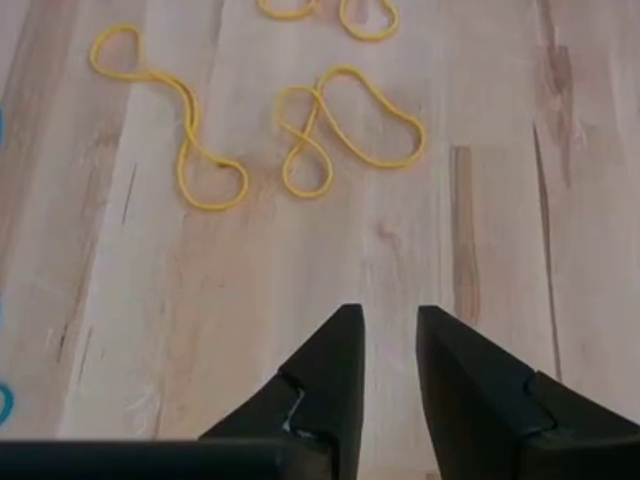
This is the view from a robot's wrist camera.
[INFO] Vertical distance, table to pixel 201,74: 0 cm.
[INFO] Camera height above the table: 24 cm.
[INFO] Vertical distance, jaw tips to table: 13 cm.
